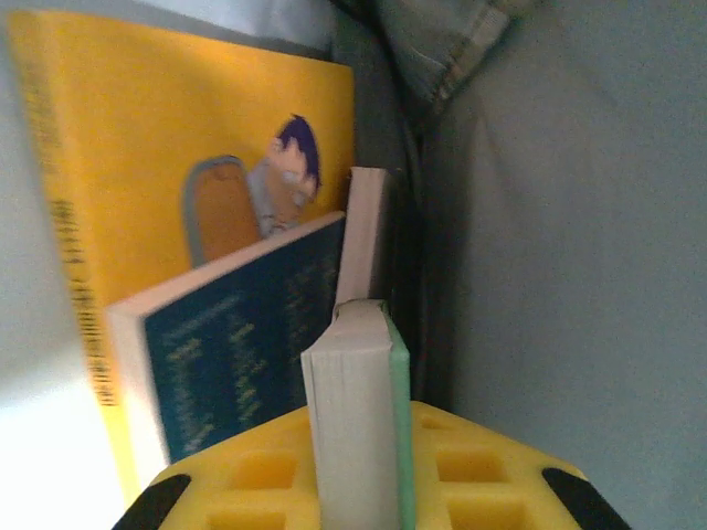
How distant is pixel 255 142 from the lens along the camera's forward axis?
14.9 cm

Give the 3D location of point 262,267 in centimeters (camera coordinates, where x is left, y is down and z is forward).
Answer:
(3.1, 0.1, 14.1)

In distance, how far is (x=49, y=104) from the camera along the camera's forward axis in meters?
0.090

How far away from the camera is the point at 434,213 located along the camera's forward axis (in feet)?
0.987

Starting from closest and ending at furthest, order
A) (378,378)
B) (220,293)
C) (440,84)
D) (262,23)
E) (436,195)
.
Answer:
(378,378) < (220,293) < (262,23) < (440,84) < (436,195)

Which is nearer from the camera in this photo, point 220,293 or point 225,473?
point 225,473

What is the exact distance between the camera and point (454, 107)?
25.0 cm

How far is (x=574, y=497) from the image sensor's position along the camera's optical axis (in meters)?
0.056

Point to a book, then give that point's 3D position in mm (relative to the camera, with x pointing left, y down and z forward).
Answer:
(352, 377), at (1, 14, 56)

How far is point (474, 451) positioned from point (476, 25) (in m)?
0.171

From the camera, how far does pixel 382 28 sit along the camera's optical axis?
23.8 centimetres

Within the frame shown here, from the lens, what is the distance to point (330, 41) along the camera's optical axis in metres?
0.206

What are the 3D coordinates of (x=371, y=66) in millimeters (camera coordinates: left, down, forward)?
(-8, -114, 245)

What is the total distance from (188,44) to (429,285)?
0.234 meters

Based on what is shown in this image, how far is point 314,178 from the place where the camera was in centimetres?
18.7

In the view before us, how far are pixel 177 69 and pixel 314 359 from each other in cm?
10.0

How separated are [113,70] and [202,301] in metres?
0.060

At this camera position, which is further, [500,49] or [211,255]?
[500,49]
